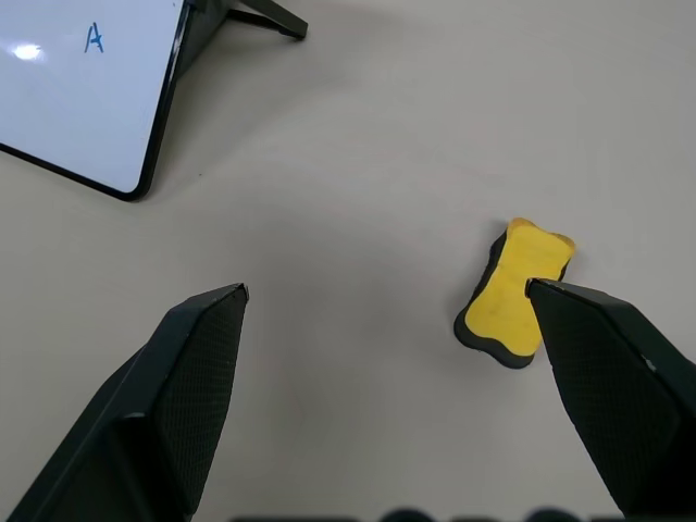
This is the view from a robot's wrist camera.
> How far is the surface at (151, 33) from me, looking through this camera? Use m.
0.227 m
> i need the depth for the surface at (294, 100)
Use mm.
275 mm
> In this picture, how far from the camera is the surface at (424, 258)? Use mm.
229 mm
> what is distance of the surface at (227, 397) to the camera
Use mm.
89 mm
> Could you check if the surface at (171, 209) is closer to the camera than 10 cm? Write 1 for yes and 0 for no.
0
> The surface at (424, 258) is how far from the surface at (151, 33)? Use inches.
7.4 in
